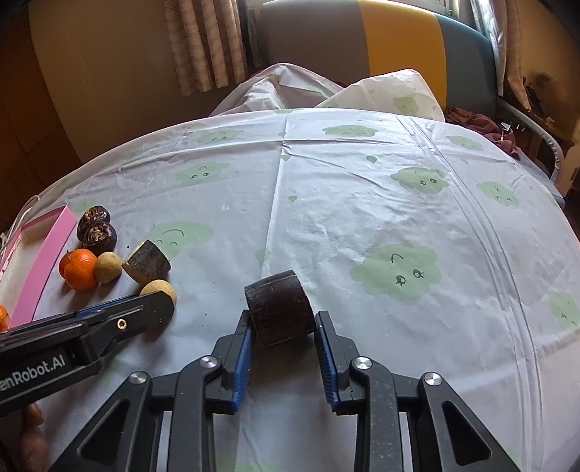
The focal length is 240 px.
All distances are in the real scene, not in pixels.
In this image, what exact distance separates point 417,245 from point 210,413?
0.534ft

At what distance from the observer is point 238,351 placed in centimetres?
8.2

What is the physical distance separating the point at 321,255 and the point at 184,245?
0.355 feet

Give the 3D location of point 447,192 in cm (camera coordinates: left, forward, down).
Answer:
(-15.4, 19.4, -4.6)

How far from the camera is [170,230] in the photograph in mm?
194

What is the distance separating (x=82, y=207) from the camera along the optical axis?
25.8 cm

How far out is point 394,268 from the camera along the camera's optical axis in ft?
0.478

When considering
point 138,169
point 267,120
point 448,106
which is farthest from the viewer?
point 448,106

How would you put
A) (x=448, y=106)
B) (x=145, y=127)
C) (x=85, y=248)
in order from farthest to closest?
(x=145, y=127), (x=448, y=106), (x=85, y=248)

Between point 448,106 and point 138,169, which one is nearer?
point 138,169

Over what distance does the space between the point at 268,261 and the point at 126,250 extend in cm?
14.1

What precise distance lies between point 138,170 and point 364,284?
1.086 feet

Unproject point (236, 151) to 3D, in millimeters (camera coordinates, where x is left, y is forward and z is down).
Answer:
(64, 274, -105)

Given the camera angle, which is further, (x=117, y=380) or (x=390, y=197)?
(x=390, y=197)

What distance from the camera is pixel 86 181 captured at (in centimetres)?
30.7

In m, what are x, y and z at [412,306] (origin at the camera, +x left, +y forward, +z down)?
(-0.074, 0.126, 0.042)

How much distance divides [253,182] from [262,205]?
37 mm

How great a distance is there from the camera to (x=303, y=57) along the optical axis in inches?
28.02

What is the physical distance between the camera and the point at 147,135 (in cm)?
35.7

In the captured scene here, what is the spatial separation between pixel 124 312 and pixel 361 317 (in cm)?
12.6

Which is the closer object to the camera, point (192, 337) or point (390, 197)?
point (192, 337)

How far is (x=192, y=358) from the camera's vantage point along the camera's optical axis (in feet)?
0.379

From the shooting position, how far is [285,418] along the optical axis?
91 mm
